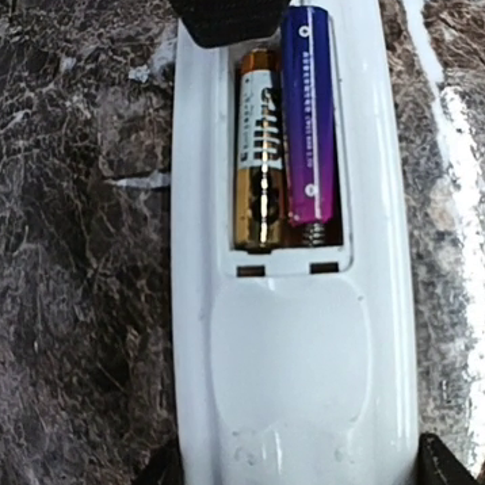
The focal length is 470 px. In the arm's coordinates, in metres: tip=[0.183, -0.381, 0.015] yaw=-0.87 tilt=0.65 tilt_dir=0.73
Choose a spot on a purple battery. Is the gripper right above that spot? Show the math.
Purple battery: at (308, 76)
Where the gripper would land: (303, 461)
Offset right in the picture ≈ 0.003 m
Offset up in the picture ≈ 0.079 m
Picture right, in the arm's axes = (cos(yaw), sin(yaw)) = (cos(-0.87), sin(-0.87)) = (0.645, -0.764)
Picture up, in the arm's axes = (-sin(yaw), cos(yaw)) = (0.764, 0.645)
Move = offset right × picture right + offset up × picture up = 0.003 × (0.645, -0.764) + 0.079 × (0.764, 0.645) = (0.062, 0.049) m
Target = tip + move = (0.183, -0.381) + (0.062, 0.049) = (0.245, -0.332) m
Length of the move = √(0.062² + 0.049²) = 0.079 m
Lined up (within 0.02 m)? 0.079 ≥ 0.02, so no
